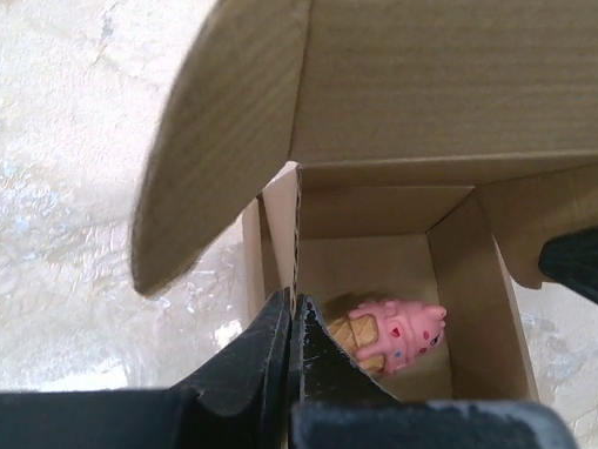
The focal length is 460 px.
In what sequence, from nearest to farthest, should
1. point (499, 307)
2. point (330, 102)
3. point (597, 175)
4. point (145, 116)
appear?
1. point (330, 102)
2. point (597, 175)
3. point (499, 307)
4. point (145, 116)

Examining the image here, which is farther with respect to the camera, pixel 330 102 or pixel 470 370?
pixel 470 370

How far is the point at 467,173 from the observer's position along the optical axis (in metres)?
0.183

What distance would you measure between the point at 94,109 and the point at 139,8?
7.8cm

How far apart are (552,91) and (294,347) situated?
0.076 metres

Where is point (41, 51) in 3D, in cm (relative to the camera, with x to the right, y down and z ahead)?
(-15.0, -10.1, 27.2)

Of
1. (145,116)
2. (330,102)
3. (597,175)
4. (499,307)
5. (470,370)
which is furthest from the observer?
(145,116)

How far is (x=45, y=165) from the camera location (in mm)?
249

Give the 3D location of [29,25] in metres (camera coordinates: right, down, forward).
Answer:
(-0.159, -0.118, 0.277)

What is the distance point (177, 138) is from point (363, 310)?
17.1 centimetres

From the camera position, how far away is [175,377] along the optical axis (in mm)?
223

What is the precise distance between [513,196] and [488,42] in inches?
4.68

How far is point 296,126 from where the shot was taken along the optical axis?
0.282ft

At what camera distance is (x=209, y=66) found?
62 mm

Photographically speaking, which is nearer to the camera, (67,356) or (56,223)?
(67,356)

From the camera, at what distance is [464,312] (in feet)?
0.761

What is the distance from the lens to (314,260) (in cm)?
25.2

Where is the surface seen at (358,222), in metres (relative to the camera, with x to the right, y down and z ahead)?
(0.031, -0.001, 0.238)

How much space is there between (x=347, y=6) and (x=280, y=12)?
0.034ft

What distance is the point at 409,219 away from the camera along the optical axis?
0.240 metres

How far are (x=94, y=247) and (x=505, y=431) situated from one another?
239 millimetres

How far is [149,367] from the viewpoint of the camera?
223 mm
